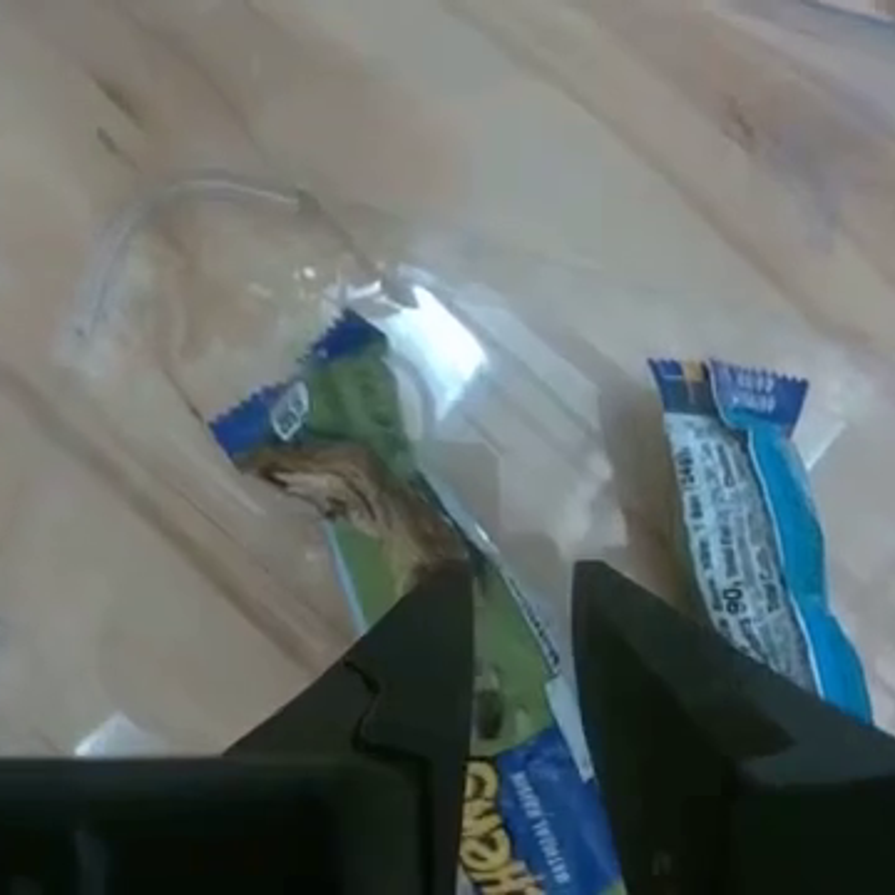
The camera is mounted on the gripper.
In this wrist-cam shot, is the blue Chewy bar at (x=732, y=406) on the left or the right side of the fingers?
right
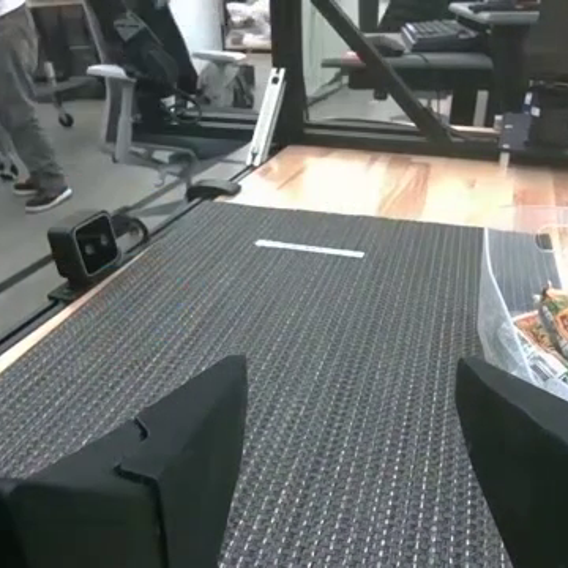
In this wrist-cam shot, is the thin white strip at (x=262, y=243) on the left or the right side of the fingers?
left
